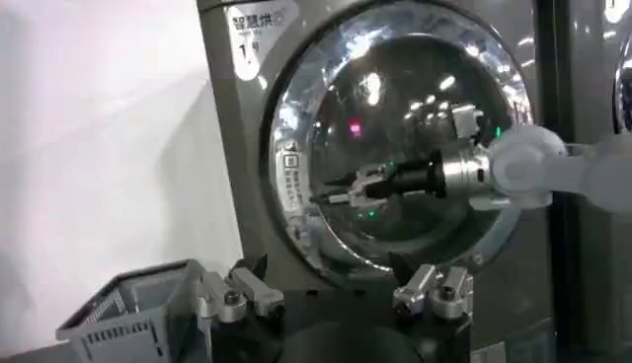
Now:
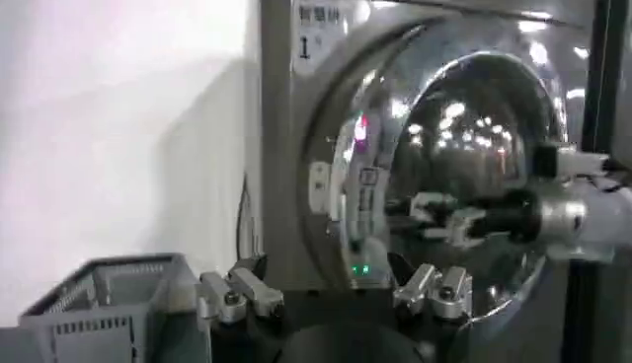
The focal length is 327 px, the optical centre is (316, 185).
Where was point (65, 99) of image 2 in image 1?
[68, 135]
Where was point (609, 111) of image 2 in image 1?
[569, 55]
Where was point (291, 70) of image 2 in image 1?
[236, 77]
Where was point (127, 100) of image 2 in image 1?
[122, 126]
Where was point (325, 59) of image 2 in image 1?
[264, 61]
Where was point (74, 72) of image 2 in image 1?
[71, 110]
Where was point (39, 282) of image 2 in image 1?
[77, 302]
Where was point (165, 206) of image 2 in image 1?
[174, 217]
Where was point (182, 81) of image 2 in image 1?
[168, 100]
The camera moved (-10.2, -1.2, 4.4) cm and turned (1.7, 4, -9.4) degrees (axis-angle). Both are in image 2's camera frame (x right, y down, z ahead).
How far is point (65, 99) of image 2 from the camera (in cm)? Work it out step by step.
Same point in image 1: (68, 135)
Lens distortion: small
Corrected for the turn = (68, 135) rotated by (-1.7, -4, 9.4) degrees = (43, 99)
Parallax in x = 43 - 65 = -22 px
Pixels from centre = 43 - 316 = -273 px
Depth = (focal length * move right - pixels from centre * move ahead) / parallax = (327 * (-10.2) - (-273) * 4.4) / (-22) = (-3335.4 - (-1201.2)) / (-22) = -2134.2 / (-22) = 97.0 cm
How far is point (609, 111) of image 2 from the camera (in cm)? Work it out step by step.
Same point in image 1: (569, 55)
Lens distortion: small
Corrected for the turn = (569, 55) rotated by (-1.7, -4, 9.4) degrees = (548, 111)
Parallax in x = 548 - 609 = -61 px
Pixels from centre = 548 - 316 = 232 px
Depth = (focal length * move right - pixels from centre * move ahead) / parallax = (327 * (-10.2) - 232 * 4.4) / (-61) = (-3335.4 - 1020.8) / (-61) = -4356.2 / (-61) = 71.4 cm
